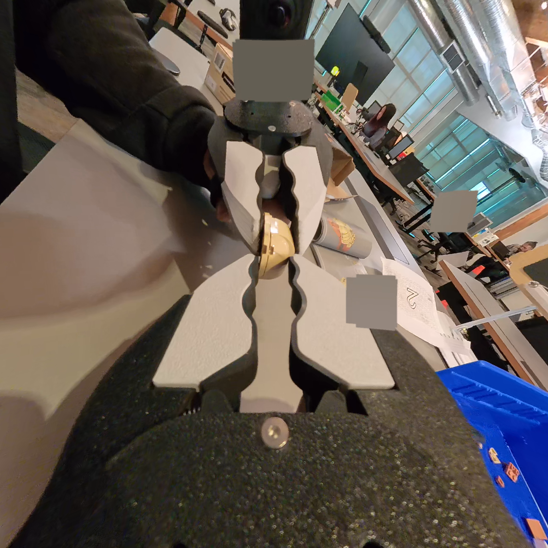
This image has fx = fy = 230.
Q: What is the distance between the camera and pixel x=76, y=342?
a: 5.4 inches
b: 10.1 inches
A: a
Q: Is it the case that pixel x=149, y=338 is closer to the camera than pixel x=234, y=116?
a: No
b: Yes
A: b
Q: please estimate depth for pixel x=499, y=270
a: 501.9 inches
b: 301.5 inches
c: 181.1 inches
A: c
